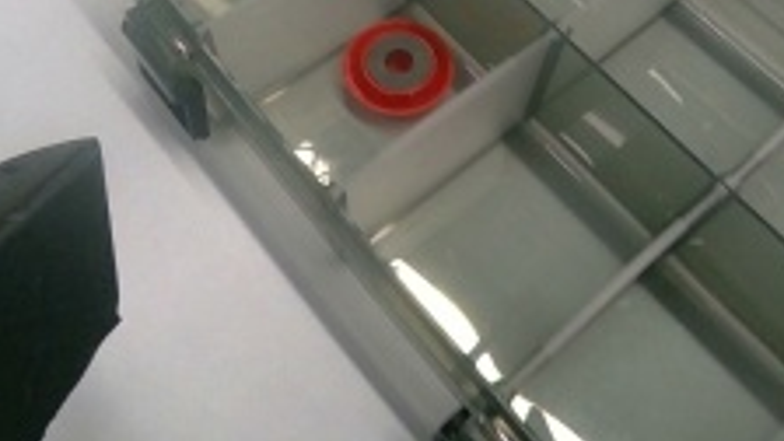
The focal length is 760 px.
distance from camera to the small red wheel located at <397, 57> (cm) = 20.5
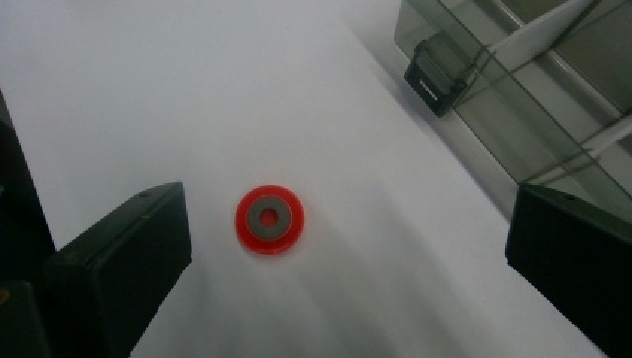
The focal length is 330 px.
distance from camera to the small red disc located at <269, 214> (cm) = 13.7
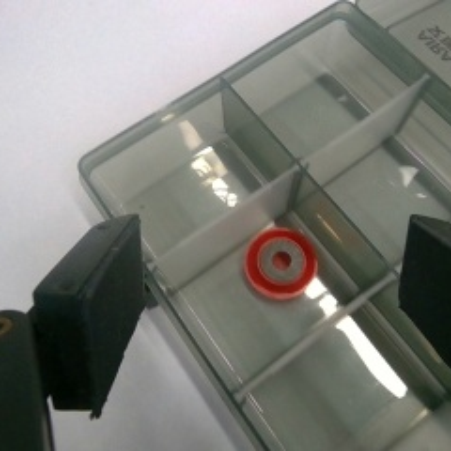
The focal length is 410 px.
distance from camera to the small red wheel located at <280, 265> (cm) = 16.7
